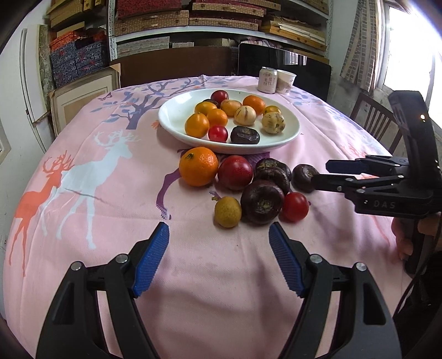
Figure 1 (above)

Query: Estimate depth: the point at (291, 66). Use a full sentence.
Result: In this image, the depth of the point at (291, 66) is roughly 107.1 cm.
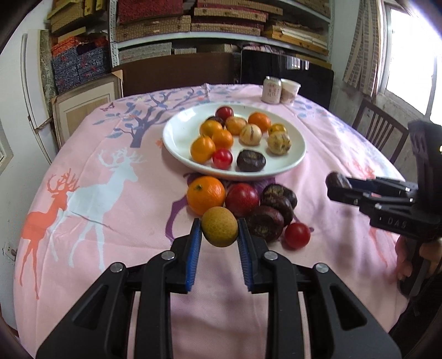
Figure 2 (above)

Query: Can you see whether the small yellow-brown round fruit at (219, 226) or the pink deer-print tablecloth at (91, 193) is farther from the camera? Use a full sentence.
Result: Comparing the small yellow-brown round fruit at (219, 226) with the pink deer-print tablecloth at (91, 193), the object at greater depth is the pink deer-print tablecloth.
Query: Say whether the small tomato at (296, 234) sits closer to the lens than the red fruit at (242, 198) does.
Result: yes
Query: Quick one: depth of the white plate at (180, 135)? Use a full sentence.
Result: The white plate at (180, 135) is at a depth of 30.5 cm.
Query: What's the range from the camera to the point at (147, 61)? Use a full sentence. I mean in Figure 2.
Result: The range from the camera to the point at (147, 61) is 89.7 cm.
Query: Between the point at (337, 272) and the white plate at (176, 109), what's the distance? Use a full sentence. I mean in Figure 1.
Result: The distance from the point at (337, 272) to the white plate at (176, 109) is 34.5 cm.
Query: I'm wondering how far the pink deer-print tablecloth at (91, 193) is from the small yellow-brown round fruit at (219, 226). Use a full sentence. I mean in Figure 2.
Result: As the crow flies, the small yellow-brown round fruit at (219, 226) to the pink deer-print tablecloth at (91, 193) is 21.5 cm.
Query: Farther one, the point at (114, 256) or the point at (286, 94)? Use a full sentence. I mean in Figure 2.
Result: Between the point at (286, 94) and the point at (114, 256), the one that lies farther from the camera is the point at (286, 94).
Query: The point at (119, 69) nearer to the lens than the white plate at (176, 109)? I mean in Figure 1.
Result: no
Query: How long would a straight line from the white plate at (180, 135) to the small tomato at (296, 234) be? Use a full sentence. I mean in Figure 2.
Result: The real-world distance between the white plate at (180, 135) and the small tomato at (296, 234) is approximately 25.6 cm.
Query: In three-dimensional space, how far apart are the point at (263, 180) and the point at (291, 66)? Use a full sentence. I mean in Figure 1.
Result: Going straight from the point at (263, 180) to the point at (291, 66) covers 142.8 cm.
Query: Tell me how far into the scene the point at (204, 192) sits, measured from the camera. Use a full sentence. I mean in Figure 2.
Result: Along the camera's viewing axis, the point at (204, 192) is 17.9 cm out.
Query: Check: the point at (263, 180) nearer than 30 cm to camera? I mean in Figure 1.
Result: yes
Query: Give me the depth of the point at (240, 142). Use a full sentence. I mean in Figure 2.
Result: Looking through the camera, the point at (240, 142) is about 30.6 cm away.
